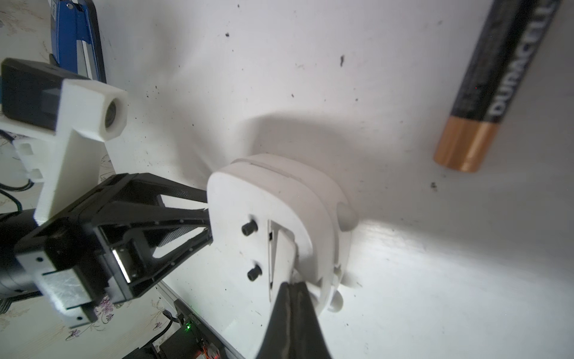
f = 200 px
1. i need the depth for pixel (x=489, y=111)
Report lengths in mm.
About 61 mm.
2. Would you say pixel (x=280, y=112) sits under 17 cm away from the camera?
Yes.
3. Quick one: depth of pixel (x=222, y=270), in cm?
About 25.9 cm.
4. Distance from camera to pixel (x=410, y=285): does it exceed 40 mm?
Yes.
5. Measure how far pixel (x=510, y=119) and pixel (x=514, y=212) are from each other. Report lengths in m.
About 0.032 m.
